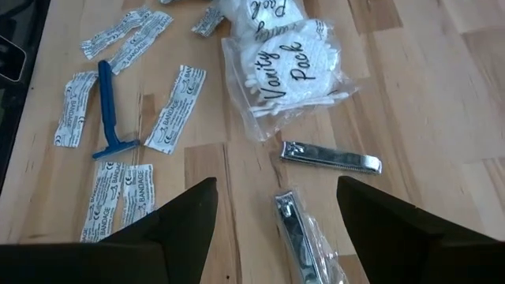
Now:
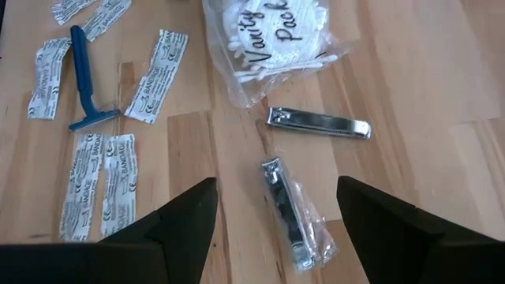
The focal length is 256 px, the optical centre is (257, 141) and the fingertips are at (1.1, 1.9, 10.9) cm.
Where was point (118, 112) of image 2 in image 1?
[138, 143]
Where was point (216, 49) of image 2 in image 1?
[233, 85]
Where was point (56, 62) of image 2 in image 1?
[83, 94]
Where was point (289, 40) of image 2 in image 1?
[302, 79]
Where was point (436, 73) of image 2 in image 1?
[445, 112]
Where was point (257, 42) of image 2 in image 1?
[273, 81]
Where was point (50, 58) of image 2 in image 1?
[78, 90]
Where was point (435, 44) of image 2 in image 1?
[442, 84]
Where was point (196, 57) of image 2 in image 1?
[213, 92]
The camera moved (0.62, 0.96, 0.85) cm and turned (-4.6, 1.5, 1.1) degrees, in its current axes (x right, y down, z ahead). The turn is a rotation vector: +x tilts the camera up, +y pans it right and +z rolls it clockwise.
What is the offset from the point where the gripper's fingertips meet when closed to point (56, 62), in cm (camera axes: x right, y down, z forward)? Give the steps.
Match in image 1: (83, 94)
Lens distortion: small
With the camera's turn undone = (83, 94) rotated by (4.6, -1.5, -1.1) degrees = (69, 75)
Disparity in x = 69 - 56 = 13 px
Pixels from centre = 69 - 257 = -188 px
Depth = (focal length × move right - pixels from centre × move ahead) / disparity = (256 × 0.62 - (-188) × 0.85) / 13 = (158.72 - (-159.8)) / 13 = 318.52 / 13 = 24.5 cm
Right of the camera ≈ -19.6 cm
Down from the camera ≈ -7.7 cm
Offset = (right, down, depth) - fingertips = (-19.6, -7.7, 24.5) - (1.1, 1.9, 10.9) = (-20.7, -9.6, 13.6) cm
Between the fingers? no
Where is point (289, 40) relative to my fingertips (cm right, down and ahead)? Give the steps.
Match in image 1: (302, 79)
Lens distortion: small
With the camera's turn undone = (302, 79) rotated by (4.6, -1.5, -1.1) degrees = (295, 56)
Disparity in y = 56 - 40 = 16 px
Pixels from centre = 56 - 141 = -85 px
Depth = (focal length × move down - pixels from centre × move ahead) / disparity = (256 × 0.96 - (-85) × 0.85) / 16 = (245.76 - (-72.25)) / 16 = 318.01 / 16 = 19.9 cm
Right of the camera = (x - centre x) × depth / focal length = (289 - 257) × 19.9 / 256 = 2.5 cm
Down from the camera = (y - centre y) × depth / focal length = (40 - 141) × 19.9 / 256 = -7.9 cm
Offset = (right, down, depth) - fingertips = (2.5, -7.9, 19.9) - (1.1, 1.9, 10.9) = (1.4, -9.8, 9.0) cm
Between the fingers? no
